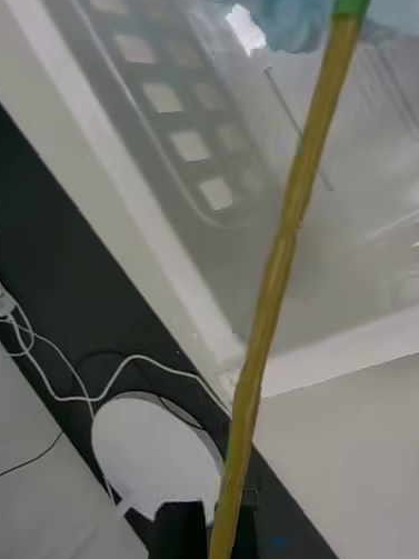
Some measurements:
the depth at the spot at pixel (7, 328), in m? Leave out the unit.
1.666
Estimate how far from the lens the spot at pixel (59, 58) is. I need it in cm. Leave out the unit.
17.8
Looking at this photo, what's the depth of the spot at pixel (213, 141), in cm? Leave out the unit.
22.4
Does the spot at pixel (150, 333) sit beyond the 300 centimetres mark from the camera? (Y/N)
N.
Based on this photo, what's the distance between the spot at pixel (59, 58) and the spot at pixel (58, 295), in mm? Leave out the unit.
1384
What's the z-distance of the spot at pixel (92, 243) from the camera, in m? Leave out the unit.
1.330
